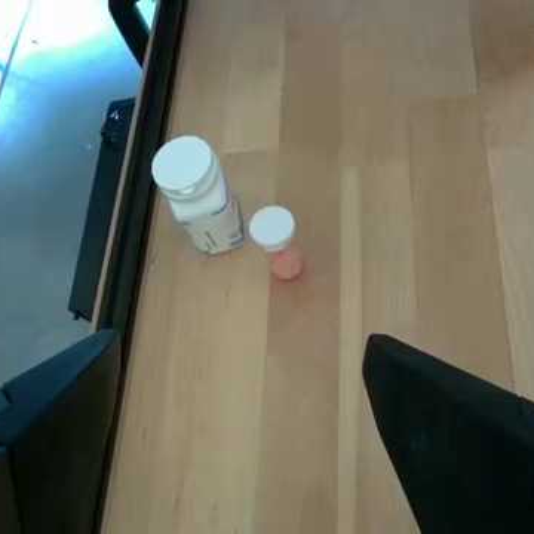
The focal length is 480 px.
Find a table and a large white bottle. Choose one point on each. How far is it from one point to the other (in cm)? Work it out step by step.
Table: pixel (239, 430), depth ≈ 30.3 cm
Large white bottle: pixel (196, 196), depth ≈ 29.3 cm
Gap in the image plane ≈ 14.9 cm
Depth gap = 30.3 − 29.3 = 1.0 cm
Total distance = √(gap in the image plane² + depth gap²) = √(14.9² + 1.0²) = 14.9 cm
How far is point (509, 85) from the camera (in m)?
0.332
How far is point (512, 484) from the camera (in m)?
0.062
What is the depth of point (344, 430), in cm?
28.3
